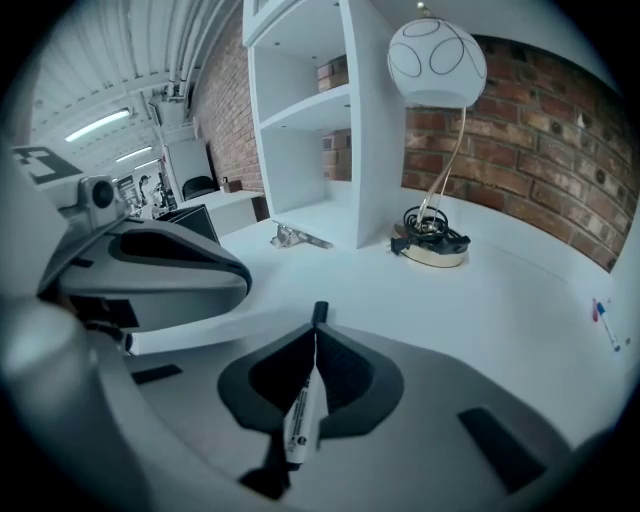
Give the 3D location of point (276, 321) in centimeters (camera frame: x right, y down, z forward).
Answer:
(-4.7, 7.9, 15.5)

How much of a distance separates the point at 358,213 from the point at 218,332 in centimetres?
24.8

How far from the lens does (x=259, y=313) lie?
0.164m

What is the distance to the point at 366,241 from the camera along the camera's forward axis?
0.928 feet

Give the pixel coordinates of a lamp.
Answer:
[436,62]

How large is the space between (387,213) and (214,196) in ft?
5.009

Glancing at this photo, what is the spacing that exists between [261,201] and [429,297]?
46.78 inches

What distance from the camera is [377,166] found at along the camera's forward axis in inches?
8.83

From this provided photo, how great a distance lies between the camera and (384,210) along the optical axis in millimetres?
307

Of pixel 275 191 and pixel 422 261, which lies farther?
pixel 275 191

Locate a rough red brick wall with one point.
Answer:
(540, 149)

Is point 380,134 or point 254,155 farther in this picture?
point 254,155

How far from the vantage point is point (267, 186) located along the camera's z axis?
37.8 centimetres

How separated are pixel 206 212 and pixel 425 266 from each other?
0.329 meters

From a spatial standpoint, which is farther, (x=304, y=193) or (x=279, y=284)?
(x=304, y=193)

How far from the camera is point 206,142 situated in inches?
64.97

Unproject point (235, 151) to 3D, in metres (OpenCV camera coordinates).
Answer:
(-0.728, -0.872, 1.085)

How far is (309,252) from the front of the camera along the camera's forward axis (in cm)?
26.7

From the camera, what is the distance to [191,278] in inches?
2.41
